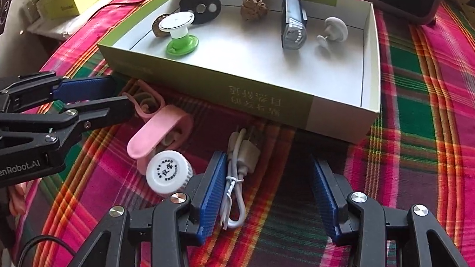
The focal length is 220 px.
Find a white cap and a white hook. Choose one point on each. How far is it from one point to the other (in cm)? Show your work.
White cap: at (168, 174), depth: about 10.5 cm
White hook: at (334, 30), depth: about 18.4 cm
Offset across the image: about 15.7 cm
Depth offset = 18.4 - 10.5 = 7.9 cm
Straight-line distance = sqrt(offset across the image^2 + depth offset^2) = sqrt(15.7^2 + 7.9^2) = 17.6 cm
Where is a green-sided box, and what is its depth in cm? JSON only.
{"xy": [268, 95], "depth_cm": 12.6}
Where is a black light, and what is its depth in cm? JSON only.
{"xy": [294, 25], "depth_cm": 17.2}
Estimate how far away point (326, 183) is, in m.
0.088
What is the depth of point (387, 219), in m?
0.066
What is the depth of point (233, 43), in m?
0.201
